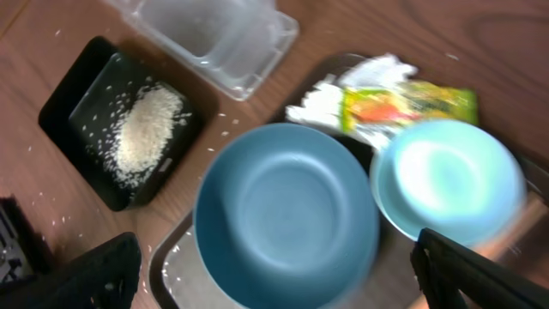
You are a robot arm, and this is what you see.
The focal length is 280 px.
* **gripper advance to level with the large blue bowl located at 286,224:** 19.7 centimetres
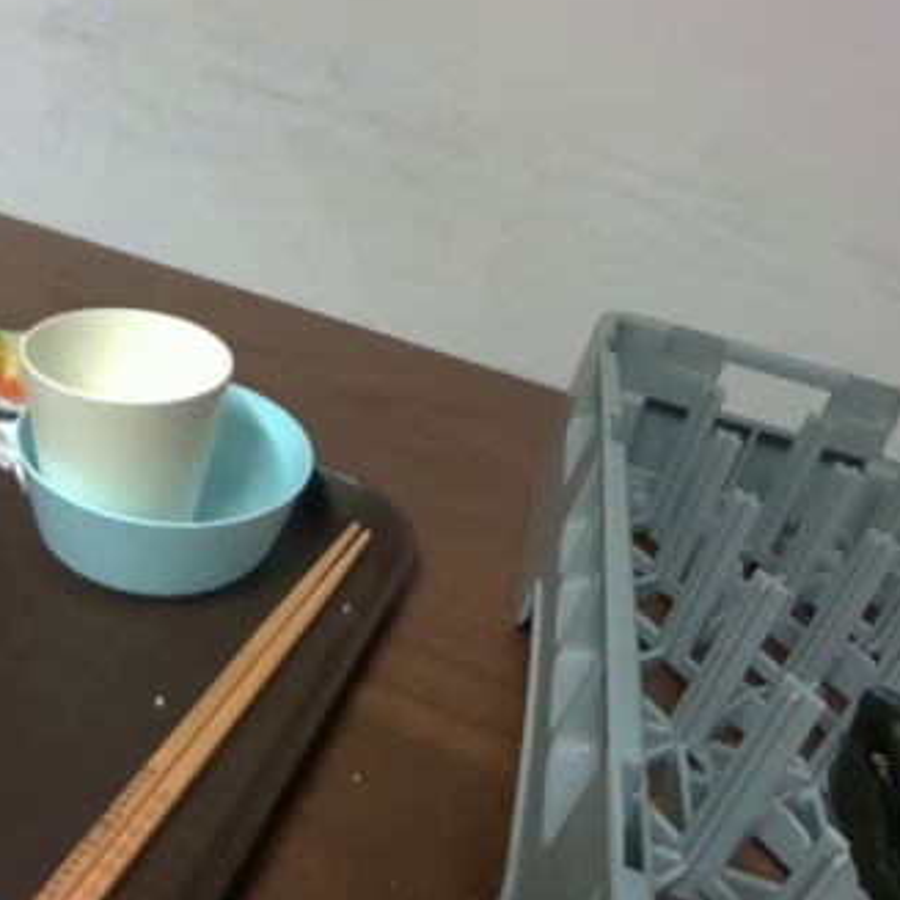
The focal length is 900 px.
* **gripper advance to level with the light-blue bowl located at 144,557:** 21.0 centimetres
